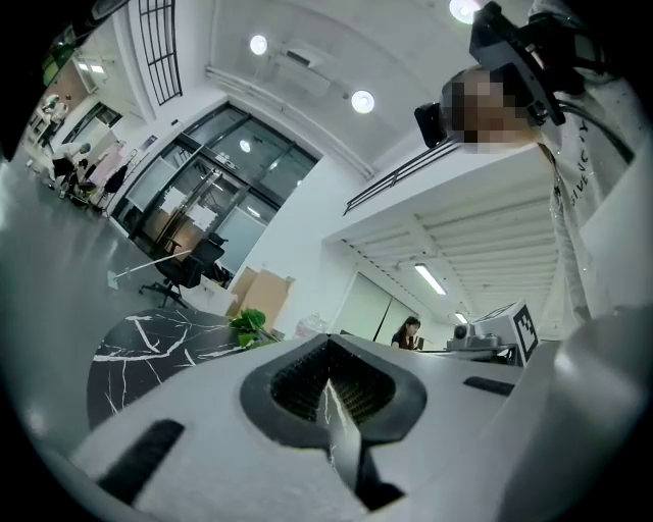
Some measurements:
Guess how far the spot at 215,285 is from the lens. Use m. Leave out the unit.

2.132

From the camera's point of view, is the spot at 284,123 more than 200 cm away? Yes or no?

yes

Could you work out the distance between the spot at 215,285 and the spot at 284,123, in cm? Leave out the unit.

425.0

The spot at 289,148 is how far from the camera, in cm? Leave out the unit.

366.2

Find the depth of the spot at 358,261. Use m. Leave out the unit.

3.936

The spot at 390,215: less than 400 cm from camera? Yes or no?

yes

